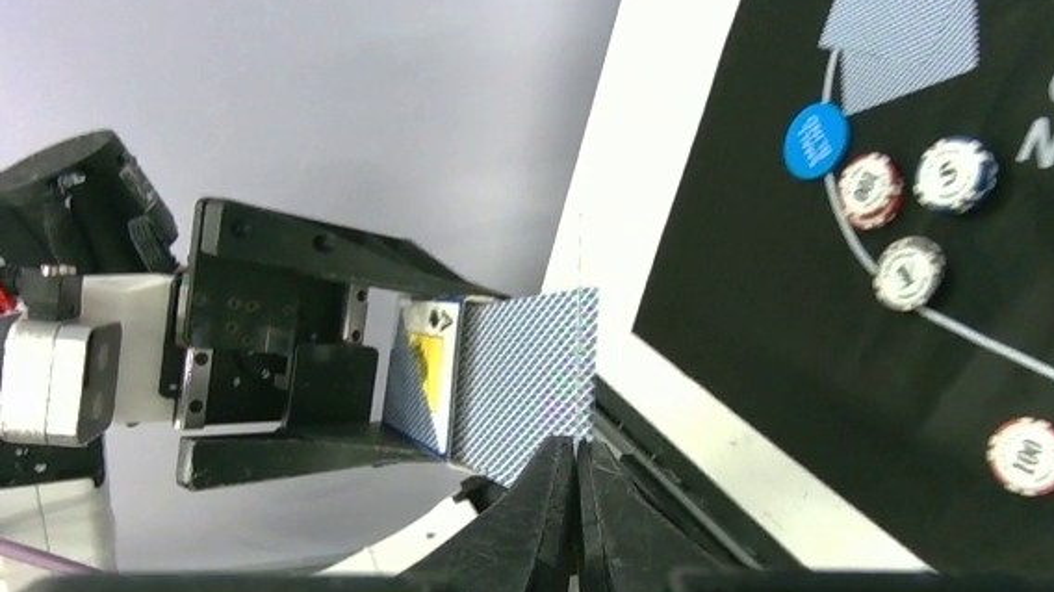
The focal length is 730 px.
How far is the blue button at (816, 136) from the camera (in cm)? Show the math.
Actual size ~ 5.2 cm
Edges: (816, 102), (816, 179)
Size in pixels = 179 - 102 = 77 px
Depth = focal length * actual size / size in pixels = 730 * 5.2 / 77 = 49.3 cm
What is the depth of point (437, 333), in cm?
30.2
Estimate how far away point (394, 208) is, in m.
0.715
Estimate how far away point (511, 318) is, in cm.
25.0
